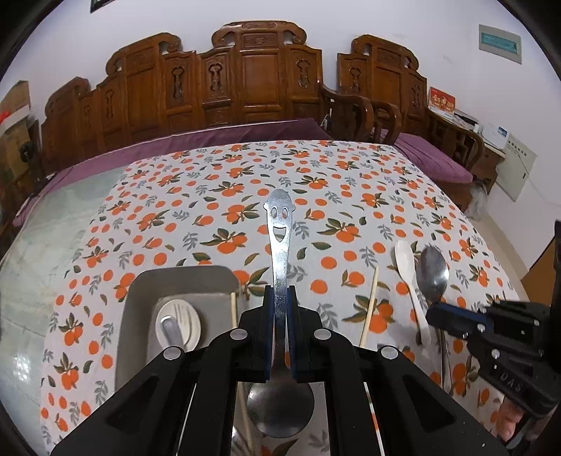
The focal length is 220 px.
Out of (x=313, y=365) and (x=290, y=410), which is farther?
(x=290, y=410)

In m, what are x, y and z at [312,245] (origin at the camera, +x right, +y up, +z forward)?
(0.045, -0.009, 0.300)

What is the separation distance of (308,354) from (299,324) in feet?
0.053

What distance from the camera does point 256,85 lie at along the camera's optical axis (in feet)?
3.125

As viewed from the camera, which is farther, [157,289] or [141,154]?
[141,154]

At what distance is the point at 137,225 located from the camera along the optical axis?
1.064 feet

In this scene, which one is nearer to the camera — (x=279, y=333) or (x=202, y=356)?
(x=202, y=356)

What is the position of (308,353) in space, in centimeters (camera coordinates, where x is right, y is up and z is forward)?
(1.1, -4.3, 7.2)

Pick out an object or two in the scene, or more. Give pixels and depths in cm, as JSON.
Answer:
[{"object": "orange-print cloth", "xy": [350, 196], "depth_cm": 38.6}, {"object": "purple bench cushion", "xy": [217, 140], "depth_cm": 87.4}, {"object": "steel spoon", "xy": [170, 330], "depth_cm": 19.0}, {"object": "grey tray", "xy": [140, 291], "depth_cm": 19.5}, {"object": "smiley-face handle", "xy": [279, 228], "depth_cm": 13.6}]

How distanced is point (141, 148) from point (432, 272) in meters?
1.242

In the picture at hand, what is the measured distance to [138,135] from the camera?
3.173 ft

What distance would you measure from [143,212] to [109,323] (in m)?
0.224

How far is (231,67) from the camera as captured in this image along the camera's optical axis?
875mm

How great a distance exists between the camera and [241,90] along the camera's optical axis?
3.139ft

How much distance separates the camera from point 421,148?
89.3 centimetres

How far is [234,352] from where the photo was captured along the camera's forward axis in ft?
0.234

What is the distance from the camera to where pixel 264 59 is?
872 mm

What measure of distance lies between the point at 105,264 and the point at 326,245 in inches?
13.84
